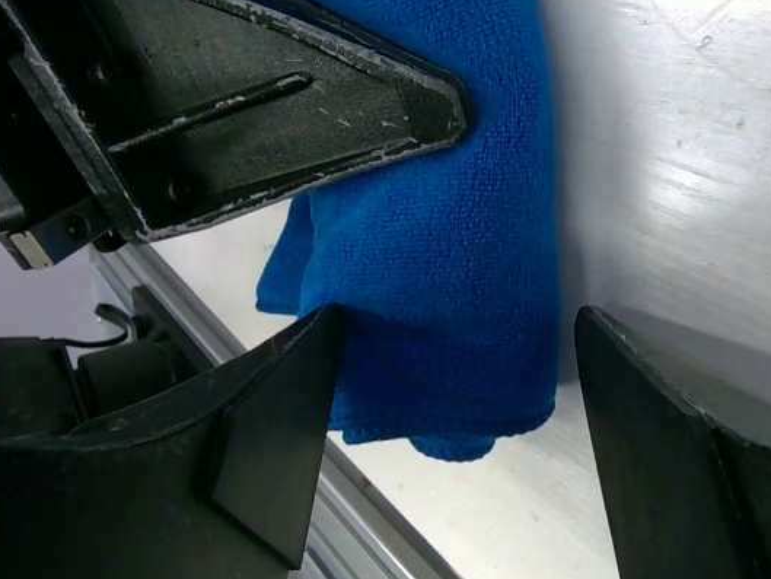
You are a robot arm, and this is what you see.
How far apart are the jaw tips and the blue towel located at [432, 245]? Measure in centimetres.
2.3
